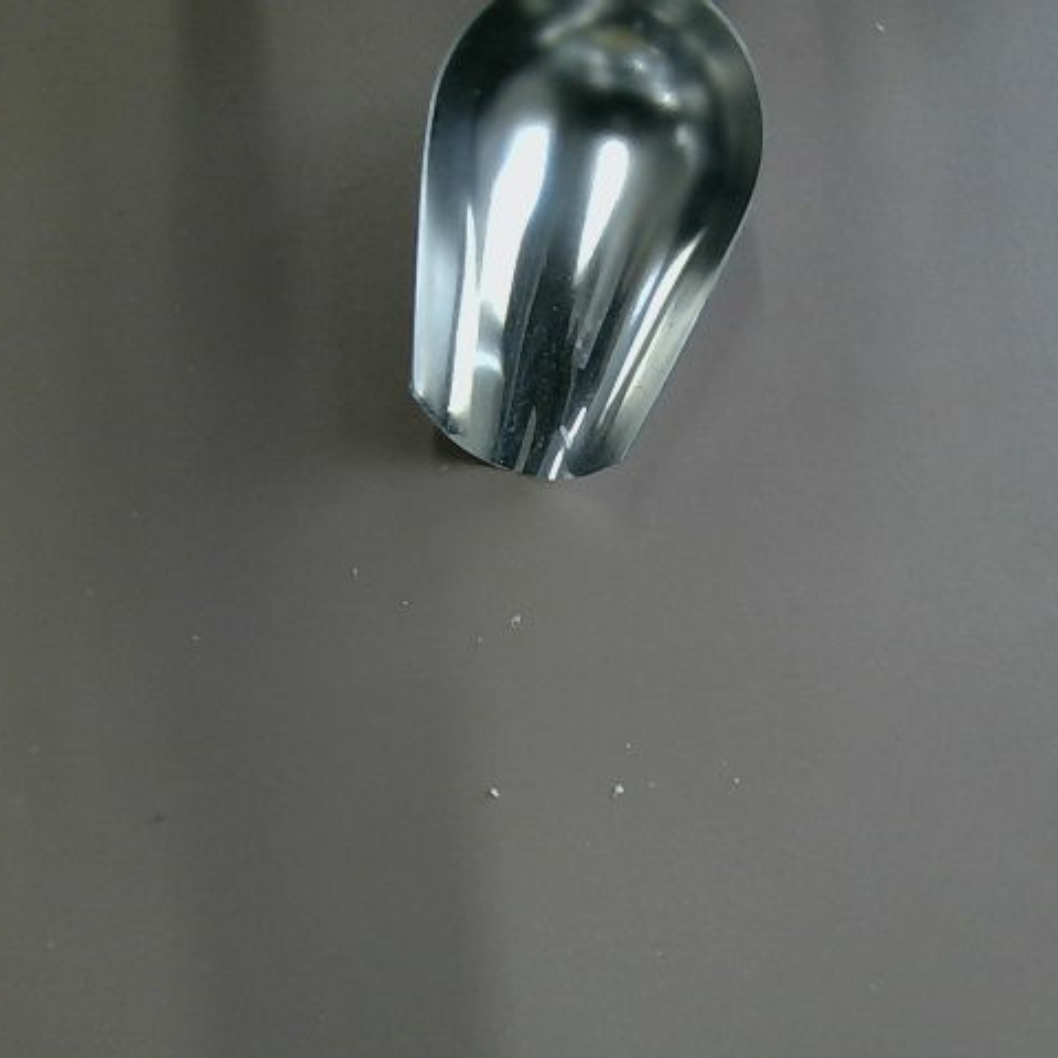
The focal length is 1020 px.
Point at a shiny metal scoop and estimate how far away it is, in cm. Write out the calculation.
Location: (578, 245)
Opposite edges: (419, 227), (729, 246)
Apparent size = sqrt((729 - 419)^2 + (246 - 227)^2) = 311 px
Actual size: about 9.3 cm
Distance from the camera = focal length * actual size / apparent size = 1020 * 9.3 / 311 = 30.5 cm
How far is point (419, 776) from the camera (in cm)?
32.4
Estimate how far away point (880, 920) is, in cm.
32.6
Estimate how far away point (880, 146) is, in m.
0.333
